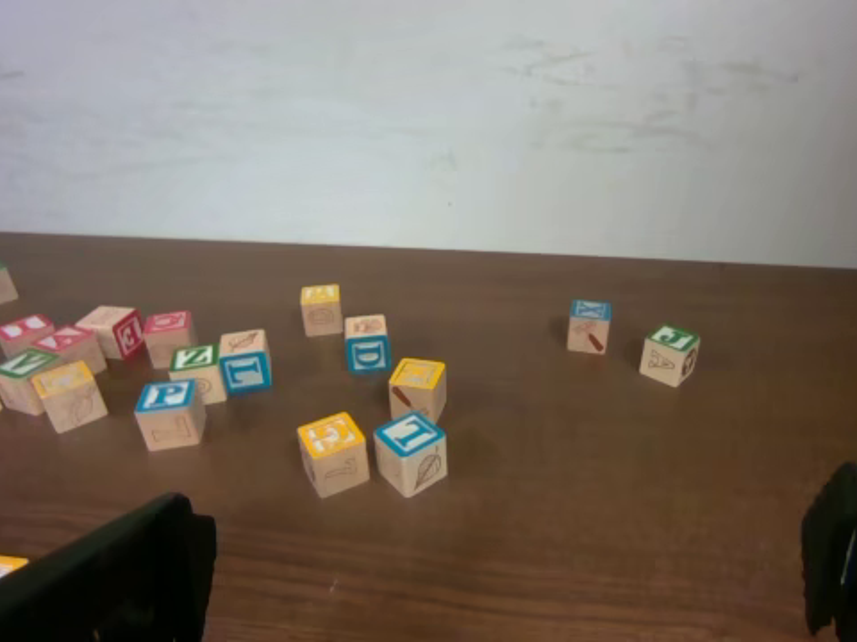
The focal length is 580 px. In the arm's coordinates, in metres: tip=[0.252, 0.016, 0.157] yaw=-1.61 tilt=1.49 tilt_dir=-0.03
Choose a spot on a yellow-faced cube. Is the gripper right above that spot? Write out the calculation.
Yellow-faced cube: pixel (334, 455)
Going straight down, the gripper lands: below the picture
Error right in the picture ≈ -0.082 m
Error up in the picture ≈ 0.174 m
Picture right, in the arm's axes = (cos(yaw), sin(yaw)) = (cos(-1.61), sin(-1.61)) = (-0.039, -0.999)
Picture up, in the arm's axes = (-sin(yaw), cos(yaw)) = (0.999, -0.039)
Move = error right · picture right + error up · picture up = -0.082 · (-0.039, -0.999) + 0.174 · (0.999, -0.039) = (0.177, 0.075) m
Goal = tip + move = (0.252, 0.016) + (0.177, 0.075) = (0.429, 0.091) m
Length of the move = √(0.177² + 0.075²) = 0.192 m
Lined up (within 0.02 m)? 0.192 ≥ 0.02, so no
